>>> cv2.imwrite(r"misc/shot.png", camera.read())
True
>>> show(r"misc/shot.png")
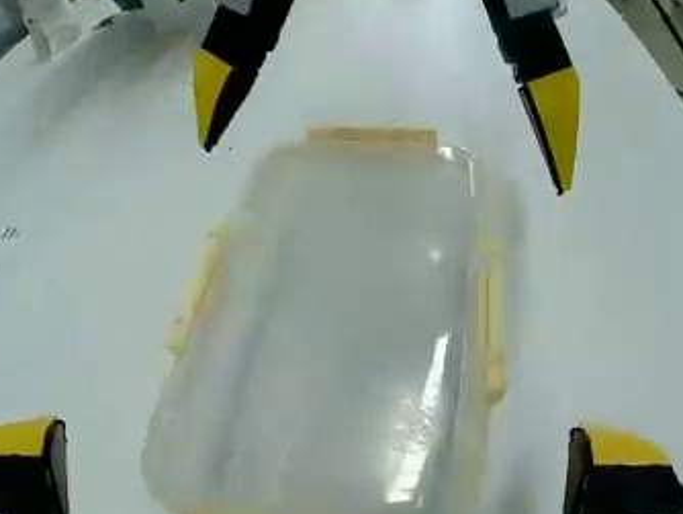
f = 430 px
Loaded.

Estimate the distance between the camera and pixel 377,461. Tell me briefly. Around 17.8 centimetres.
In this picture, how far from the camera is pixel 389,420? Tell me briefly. Close to 18.8 centimetres.
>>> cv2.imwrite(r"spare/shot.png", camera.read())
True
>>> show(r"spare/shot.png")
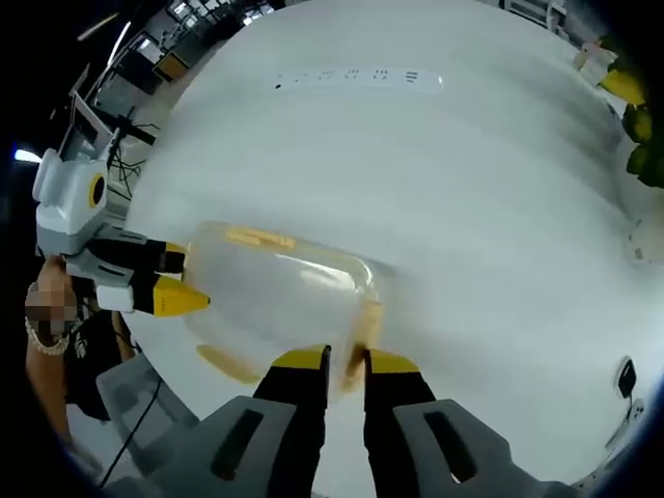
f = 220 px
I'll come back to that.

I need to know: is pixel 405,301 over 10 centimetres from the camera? Yes
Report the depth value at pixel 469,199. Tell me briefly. Estimated at 17.9 centimetres.
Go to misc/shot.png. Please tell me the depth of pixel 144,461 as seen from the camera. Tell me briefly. Somewhere near 19.0 centimetres.
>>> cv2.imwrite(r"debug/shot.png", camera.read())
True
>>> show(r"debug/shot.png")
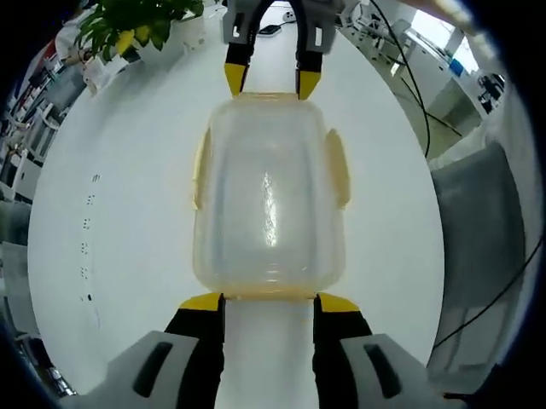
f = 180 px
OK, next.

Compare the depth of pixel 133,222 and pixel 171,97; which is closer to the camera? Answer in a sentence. The closer one is pixel 133,222.
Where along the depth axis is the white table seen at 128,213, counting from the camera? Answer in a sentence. The camera is 19.5 centimetres from the white table seen at 128,213.
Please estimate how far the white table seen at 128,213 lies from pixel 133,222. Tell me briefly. ~1.9 centimetres
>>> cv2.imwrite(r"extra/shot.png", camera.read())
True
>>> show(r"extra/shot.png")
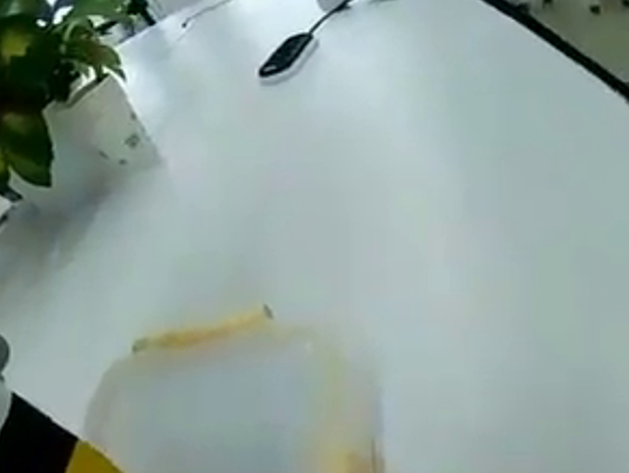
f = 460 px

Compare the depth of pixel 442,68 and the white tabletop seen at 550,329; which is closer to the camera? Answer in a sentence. The nearer one is the white tabletop seen at 550,329.
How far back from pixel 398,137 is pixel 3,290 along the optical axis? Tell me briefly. 11.4 centimetres farther.
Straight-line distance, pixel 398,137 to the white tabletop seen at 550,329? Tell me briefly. Just about 19.9 centimetres.
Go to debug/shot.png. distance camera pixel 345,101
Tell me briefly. Approximately 25.4 centimetres.
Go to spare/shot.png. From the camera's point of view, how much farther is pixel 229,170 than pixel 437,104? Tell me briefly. Roughly 7.5 centimetres.
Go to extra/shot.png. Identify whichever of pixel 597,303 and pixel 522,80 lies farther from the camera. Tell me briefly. Probably pixel 522,80.
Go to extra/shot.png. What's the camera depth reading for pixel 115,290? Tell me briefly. Close to 34.8 centimetres.
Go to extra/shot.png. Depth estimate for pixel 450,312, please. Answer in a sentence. It's roughly 22.1 centimetres from the lens.
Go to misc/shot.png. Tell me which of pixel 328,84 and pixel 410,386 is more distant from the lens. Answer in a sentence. I think pixel 328,84.
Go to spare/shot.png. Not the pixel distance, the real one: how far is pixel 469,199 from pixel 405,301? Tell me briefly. Roughly 11.5 centimetres in a straight line.
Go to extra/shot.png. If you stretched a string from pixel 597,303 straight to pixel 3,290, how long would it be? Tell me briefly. Looks like 58.2 centimetres.
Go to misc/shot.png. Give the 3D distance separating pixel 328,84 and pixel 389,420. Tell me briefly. Roughly 28.7 centimetres.
